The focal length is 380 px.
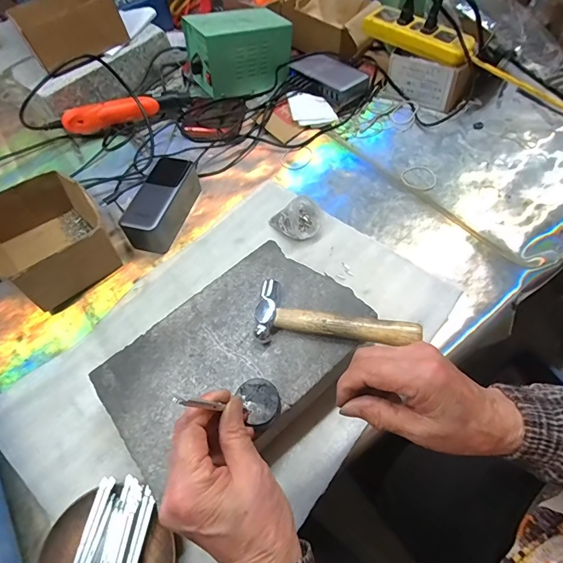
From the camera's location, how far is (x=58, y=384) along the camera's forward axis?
41.4 cm

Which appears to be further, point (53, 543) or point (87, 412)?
point (87, 412)

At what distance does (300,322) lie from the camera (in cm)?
35.5

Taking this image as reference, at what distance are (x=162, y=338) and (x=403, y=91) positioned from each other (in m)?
0.563

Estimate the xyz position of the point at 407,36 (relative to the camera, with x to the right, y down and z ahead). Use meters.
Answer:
(0.195, -0.378, 0.593)

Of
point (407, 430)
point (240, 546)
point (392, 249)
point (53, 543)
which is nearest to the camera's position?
point (240, 546)

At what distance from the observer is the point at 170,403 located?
0.340 meters

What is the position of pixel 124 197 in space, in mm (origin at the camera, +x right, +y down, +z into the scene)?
(-229, -122, 560)

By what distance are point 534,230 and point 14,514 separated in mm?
646

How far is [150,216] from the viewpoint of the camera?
476 millimetres

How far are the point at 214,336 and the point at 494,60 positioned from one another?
585mm

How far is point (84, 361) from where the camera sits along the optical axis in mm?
429

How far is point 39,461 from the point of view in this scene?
1.218 feet

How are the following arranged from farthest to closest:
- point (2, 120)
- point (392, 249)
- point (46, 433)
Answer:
point (2, 120)
point (392, 249)
point (46, 433)

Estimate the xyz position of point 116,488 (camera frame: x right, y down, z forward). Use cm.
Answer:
(-14.9, 18.6, 34.6)

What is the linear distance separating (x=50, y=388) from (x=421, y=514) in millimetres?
434

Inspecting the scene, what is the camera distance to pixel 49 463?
1.219 ft

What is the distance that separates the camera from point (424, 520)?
43.3 cm

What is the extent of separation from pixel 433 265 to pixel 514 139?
29.0cm

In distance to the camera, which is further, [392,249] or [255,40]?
[255,40]

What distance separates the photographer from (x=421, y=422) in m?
0.259

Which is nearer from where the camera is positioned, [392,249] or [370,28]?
[392,249]

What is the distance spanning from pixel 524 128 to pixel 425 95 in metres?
0.158
